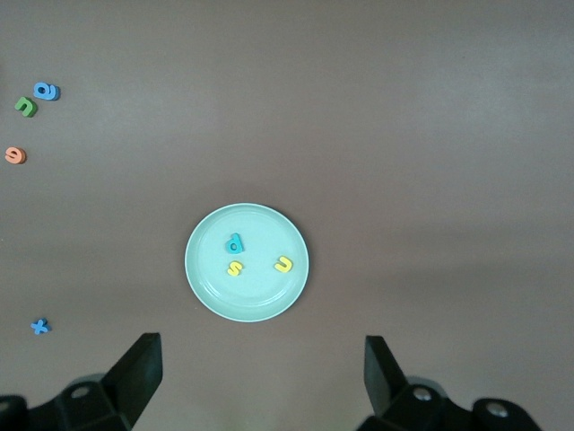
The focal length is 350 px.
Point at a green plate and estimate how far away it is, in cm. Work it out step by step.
Position in the image: (259, 295)
Endpoints: (185, 262), (308, 262)
Size in pixels = 308 - 185 = 123 px
True size ≈ 20.0 cm
Depth = focal length * true size / size in pixels = 350 * 20.0 / 123 = 56.9 cm
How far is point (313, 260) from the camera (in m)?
0.580
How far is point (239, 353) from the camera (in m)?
0.613
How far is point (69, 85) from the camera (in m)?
0.537
